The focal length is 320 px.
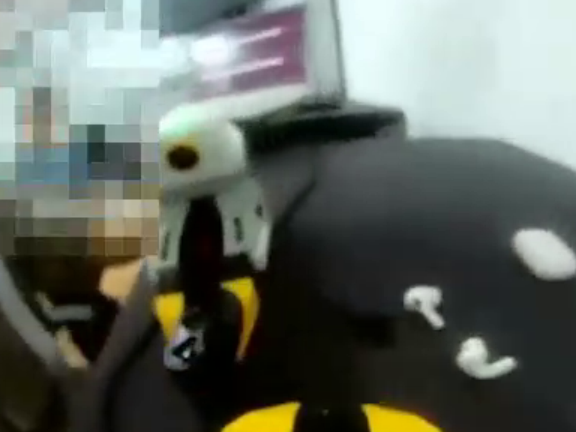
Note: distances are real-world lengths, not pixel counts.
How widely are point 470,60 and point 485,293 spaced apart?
0.813 metres

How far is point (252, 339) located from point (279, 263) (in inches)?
3.52

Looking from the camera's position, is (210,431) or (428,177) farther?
(428,177)

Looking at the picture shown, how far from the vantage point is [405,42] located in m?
1.088

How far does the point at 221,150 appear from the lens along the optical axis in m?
0.217

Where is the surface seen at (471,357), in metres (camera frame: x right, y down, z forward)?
(0.093, 0.071, 0.130)

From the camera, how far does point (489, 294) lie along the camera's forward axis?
181 mm

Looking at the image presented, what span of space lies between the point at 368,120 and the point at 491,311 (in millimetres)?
1232

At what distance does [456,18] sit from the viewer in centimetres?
70.1

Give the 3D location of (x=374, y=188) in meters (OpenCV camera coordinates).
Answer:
(0.110, -0.037, 0.398)

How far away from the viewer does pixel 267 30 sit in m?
0.699

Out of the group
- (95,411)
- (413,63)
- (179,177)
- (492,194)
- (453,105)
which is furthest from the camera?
(413,63)

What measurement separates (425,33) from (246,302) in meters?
1.133

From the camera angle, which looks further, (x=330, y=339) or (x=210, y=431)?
(x=330, y=339)

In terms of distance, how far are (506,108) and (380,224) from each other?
602mm

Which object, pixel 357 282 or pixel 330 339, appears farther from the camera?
pixel 357 282

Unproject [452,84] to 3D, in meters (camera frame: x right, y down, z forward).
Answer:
(0.493, -0.434, 0.844)

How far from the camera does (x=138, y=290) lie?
0.867 feet

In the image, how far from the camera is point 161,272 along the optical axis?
0.205 meters

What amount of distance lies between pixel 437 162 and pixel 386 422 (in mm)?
486

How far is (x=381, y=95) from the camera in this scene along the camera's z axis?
1.493 metres

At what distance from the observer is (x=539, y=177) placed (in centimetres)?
38.5

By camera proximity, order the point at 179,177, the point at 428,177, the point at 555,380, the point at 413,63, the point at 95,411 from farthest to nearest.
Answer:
the point at 413,63
the point at 428,177
the point at 179,177
the point at 95,411
the point at 555,380
